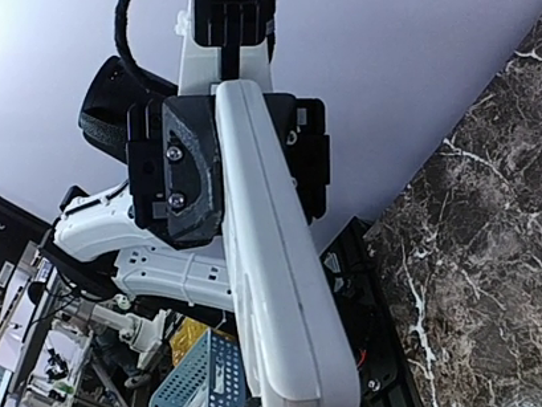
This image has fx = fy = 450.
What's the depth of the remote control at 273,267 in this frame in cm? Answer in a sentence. Measured from the camera, the remote control at 273,267 is 8.8 centimetres away.
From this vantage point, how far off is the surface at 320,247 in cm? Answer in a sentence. The camera is separated from the surface at 320,247 by 75.5 centimetres.
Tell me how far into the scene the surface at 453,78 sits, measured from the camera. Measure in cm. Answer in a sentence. The depth of the surface at 453,78 is 59.8 centimetres.
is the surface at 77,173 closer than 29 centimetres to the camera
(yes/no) No
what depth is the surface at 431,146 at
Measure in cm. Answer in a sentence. The surface at 431,146 appears at a camera distance of 65.3 centimetres.
